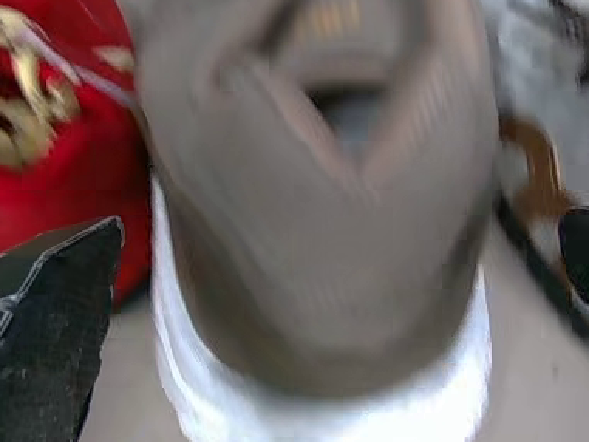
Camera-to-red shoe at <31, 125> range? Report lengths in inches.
6.0 inches
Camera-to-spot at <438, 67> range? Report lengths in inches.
4.1 inches
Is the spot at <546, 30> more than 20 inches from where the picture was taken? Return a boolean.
false
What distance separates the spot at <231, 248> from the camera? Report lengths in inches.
4.2 inches
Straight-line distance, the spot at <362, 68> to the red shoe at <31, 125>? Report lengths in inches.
3.4 inches
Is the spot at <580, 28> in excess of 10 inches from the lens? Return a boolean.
false
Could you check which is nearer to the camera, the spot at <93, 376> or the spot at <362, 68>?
the spot at <93, 376>
